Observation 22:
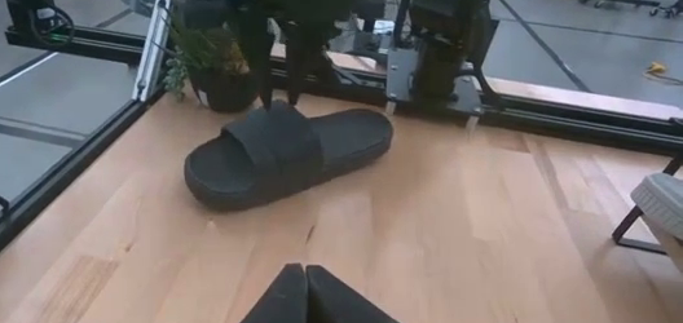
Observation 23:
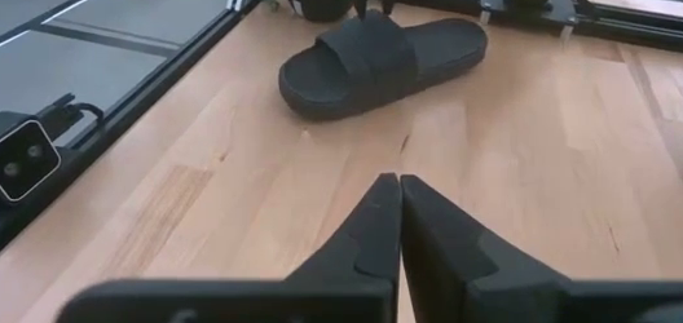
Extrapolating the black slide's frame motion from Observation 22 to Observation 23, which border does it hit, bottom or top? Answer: top
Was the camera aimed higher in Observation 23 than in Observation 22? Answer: no
